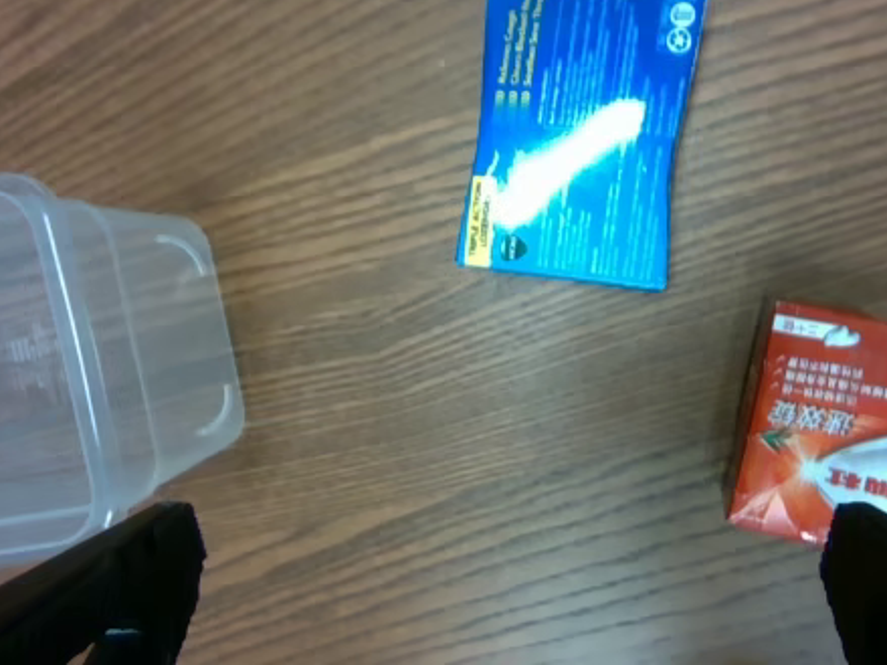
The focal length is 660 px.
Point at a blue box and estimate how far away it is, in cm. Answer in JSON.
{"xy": [593, 41], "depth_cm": 24.2}
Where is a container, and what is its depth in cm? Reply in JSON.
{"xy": [27, 298], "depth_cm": 33.9}
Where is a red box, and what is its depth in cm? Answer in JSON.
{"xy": [865, 381], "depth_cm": 23.0}
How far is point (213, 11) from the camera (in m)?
0.306
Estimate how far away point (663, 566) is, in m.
0.281
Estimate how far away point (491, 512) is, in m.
0.295
